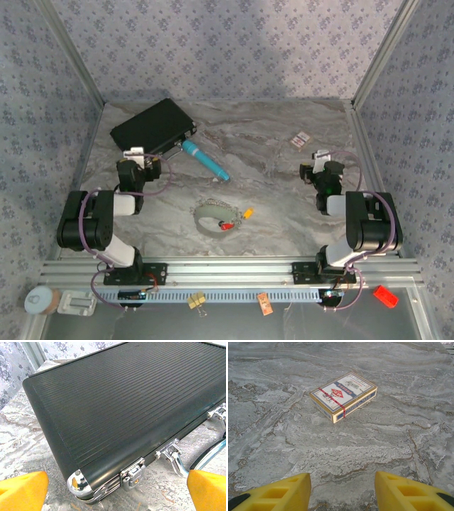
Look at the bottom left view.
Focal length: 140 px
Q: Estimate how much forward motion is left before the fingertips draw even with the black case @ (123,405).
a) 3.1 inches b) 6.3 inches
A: a)
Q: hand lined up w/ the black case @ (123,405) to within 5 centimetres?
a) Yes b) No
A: a)
